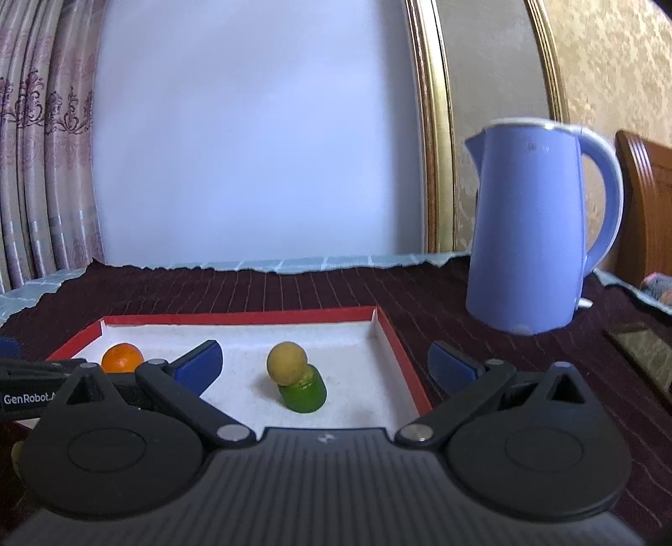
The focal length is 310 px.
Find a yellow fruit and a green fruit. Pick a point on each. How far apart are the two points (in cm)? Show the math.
Yellow fruit: at (288, 360), depth: about 19.6 cm
Green fruit: at (304, 397), depth: about 20.0 cm
Difference in the image plane: about 3.0 cm
Depth difference = 20.0 - 19.6 = 0.4 cm
Distance = sqrt(difference in the image plane^2 + depth difference^2) = sqrt(3.0^2 + 0.4^2) = 3.0 cm
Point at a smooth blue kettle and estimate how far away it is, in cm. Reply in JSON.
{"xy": [530, 260], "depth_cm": 27.4}
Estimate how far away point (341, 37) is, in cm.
72.5
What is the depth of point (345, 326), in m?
0.304
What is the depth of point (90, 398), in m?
0.068
